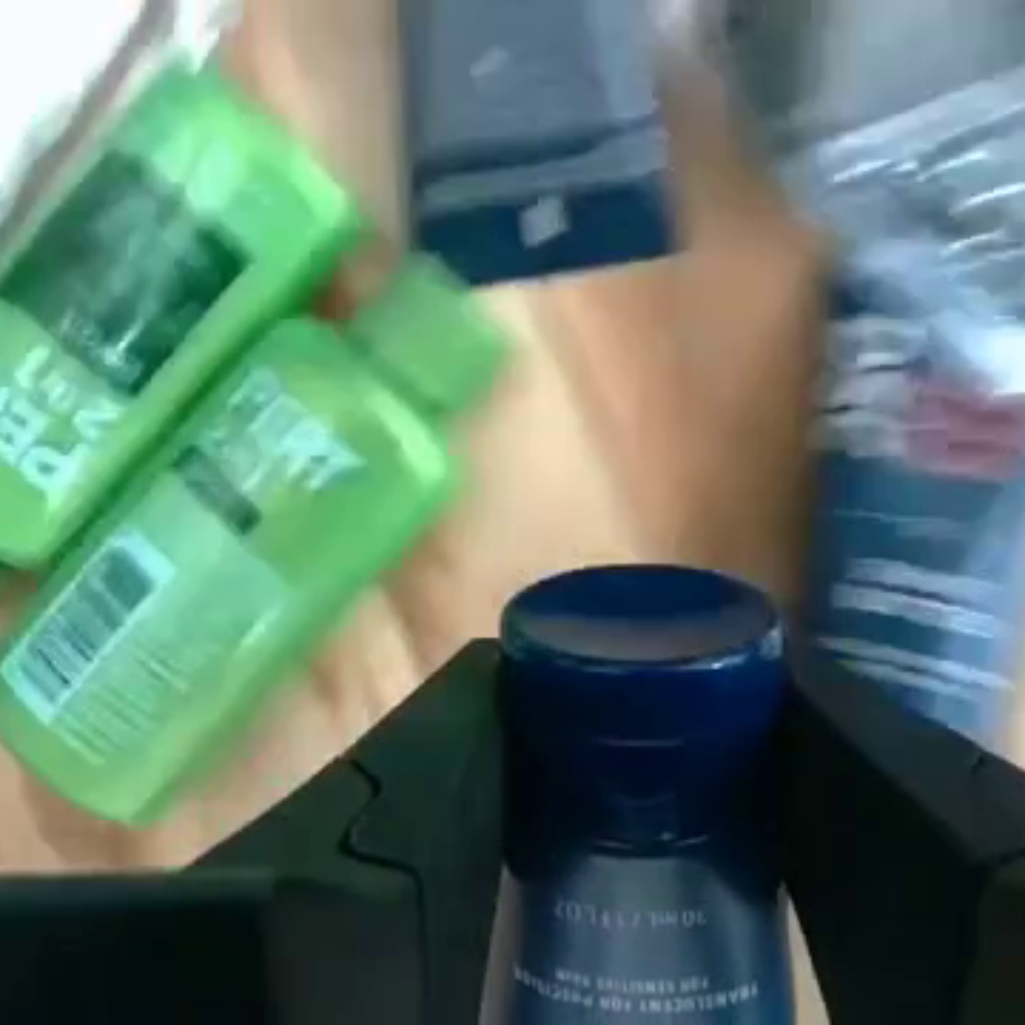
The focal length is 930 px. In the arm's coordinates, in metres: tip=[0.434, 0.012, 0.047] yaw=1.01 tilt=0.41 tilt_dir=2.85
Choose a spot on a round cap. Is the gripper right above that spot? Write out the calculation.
Round cap: at (639, 633)
Where the gripper would land: (644, 671)
Offset right in the picture ≈ 0.000 m
Offset up in the picture ≈ 0.006 m
Picture right, in the arm's axes = (cos(yaw), sin(yaw)) = (cos(1.01), sin(1.01)) = (0.532, 0.847)
Picture up, in the arm's axes = (-sin(yaw), cos(yaw)) = (-0.847, 0.532)
Move = offset right × picture right + offset up × picture up = 0.000 × (0.532, 0.847) + 0.006 × (-0.847, 0.532) = (-0.005, 0.003) m
New position = tip + move = (0.434, 0.012) + (-0.005, 0.003) = (0.429, 0.015) m
Distance to move = √((-0.005)² + 0.003²) = 0.006 m
Lined up (within 0.02 m)? 0.006 < 0.02, so yes
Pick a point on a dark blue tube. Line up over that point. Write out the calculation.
Dark blue tube: at (639, 829)
Where the gripper would land: (644, 671)
Offset right in the picture ≈ 0.000 m
Offset up in the picture ≈ -0.012 m
Picture right, in the arm's axes = (cos(yaw), sin(yaw)) = (cos(1.01), sin(1.01)) = (0.532, 0.847)
Picture up, in the arm's axes = (-sin(yaw), cos(yaw)) = (-0.847, 0.532)
Move = offset right × picture right + offset up × picture up = 0.000 × (0.532, 0.847) + (-0.012) × (-0.847, 0.532) = (0.010, -0.006) m
New position = tip + move = (0.434, 0.012) + (0.010, -0.006) = (0.444, 0.006) m
Distance to move = √(0.010² + (-0.006)²) = 0.012 m
Lined up before the move (within 0.02 m)? 0.012 < 0.02, so yes
